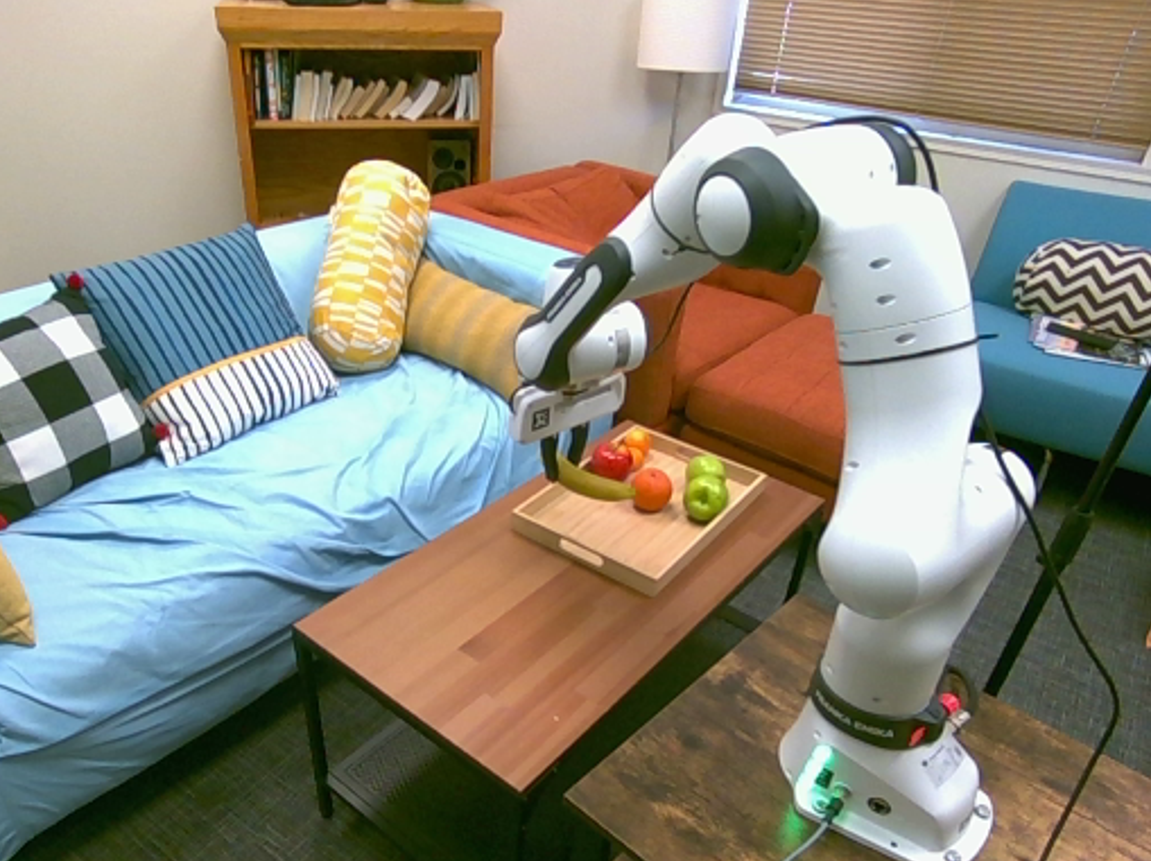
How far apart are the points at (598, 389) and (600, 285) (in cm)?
34.5
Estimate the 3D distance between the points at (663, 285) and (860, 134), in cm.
25.8
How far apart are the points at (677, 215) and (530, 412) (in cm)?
41.8
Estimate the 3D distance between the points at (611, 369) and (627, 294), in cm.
17.2
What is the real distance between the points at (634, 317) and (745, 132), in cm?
33.0
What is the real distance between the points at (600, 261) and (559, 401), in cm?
33.1
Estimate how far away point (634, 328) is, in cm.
116.2
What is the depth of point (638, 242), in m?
0.98
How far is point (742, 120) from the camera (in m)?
0.86
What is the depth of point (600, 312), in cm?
104.0
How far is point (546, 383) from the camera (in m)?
1.15
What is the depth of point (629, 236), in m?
0.99
